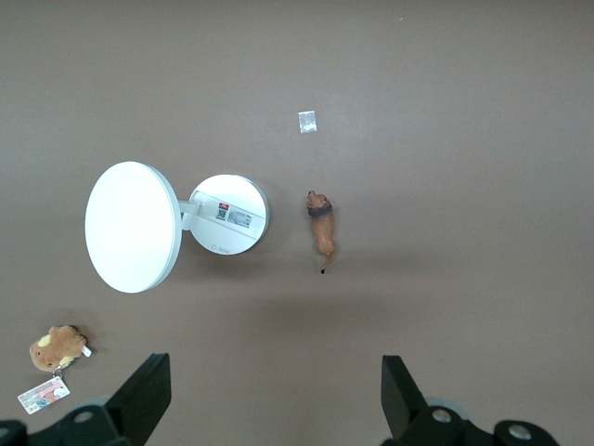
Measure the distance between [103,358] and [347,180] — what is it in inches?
19.69

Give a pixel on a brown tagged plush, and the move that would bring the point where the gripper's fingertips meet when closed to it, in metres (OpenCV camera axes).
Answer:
(59, 346), offset (-0.371, 0.127, 0.402)

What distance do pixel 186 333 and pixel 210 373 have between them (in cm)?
7.9

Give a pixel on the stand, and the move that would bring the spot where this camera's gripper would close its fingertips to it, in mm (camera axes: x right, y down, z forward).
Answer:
(229, 215), offset (-93, -80, 364)

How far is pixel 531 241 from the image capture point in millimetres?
534

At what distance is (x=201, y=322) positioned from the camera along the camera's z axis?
583 mm

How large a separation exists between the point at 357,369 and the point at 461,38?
518 millimetres

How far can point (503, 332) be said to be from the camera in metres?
0.554

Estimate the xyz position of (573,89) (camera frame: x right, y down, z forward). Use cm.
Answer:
(38.6, -19.4, 50.4)

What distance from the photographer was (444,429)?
9.8 centimetres

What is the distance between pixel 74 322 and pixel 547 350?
2.500 ft

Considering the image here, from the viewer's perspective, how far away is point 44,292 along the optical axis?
23.33 inches

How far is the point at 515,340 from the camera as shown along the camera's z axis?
554 millimetres

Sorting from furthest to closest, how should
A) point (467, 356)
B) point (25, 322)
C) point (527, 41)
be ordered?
1. point (25, 322)
2. point (467, 356)
3. point (527, 41)

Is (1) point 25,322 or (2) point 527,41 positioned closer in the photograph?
(2) point 527,41

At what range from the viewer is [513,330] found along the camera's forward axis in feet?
1.812

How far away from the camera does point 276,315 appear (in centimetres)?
57.3

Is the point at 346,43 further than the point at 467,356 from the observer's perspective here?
No

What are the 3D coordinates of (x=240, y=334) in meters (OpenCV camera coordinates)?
(-0.096, 0.174, 0.581)
